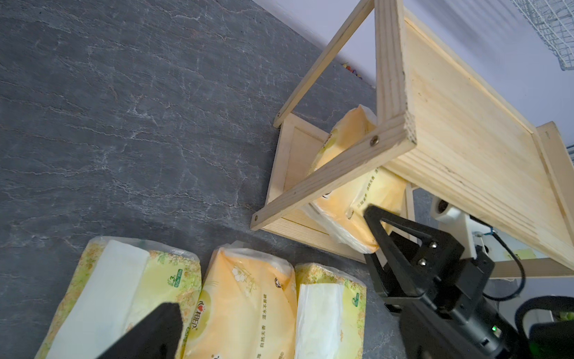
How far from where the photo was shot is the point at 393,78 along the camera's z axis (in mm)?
153

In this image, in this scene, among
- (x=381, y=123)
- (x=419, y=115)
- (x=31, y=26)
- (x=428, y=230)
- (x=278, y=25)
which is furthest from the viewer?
(x=278, y=25)

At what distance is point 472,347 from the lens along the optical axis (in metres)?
0.07

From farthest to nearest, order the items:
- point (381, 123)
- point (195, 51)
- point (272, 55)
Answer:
point (272, 55) > point (195, 51) > point (381, 123)

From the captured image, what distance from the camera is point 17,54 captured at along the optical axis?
0.25 m

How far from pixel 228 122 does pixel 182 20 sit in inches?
6.68

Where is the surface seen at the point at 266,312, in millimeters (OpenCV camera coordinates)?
(-20, 123, 231)

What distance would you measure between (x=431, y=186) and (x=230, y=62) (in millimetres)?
341

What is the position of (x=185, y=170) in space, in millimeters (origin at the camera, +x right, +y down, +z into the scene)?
(-125, -11, 290)

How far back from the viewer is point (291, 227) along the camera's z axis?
312 mm

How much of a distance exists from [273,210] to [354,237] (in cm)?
8.6

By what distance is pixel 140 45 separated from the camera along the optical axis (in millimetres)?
315

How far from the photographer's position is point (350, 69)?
1.842ft

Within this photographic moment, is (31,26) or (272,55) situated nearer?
(31,26)

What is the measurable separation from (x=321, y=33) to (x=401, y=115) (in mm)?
452

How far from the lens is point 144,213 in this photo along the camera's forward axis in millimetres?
254

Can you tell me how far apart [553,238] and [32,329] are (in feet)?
1.57

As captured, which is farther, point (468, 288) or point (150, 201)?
point (150, 201)

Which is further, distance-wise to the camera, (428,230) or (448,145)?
(428,230)

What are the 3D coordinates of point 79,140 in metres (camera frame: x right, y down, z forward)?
(-0.220, -0.039, 0.247)

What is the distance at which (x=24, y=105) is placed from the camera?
0.23 metres

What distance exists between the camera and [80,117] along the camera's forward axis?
0.26m

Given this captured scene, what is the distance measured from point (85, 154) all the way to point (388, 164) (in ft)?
0.96
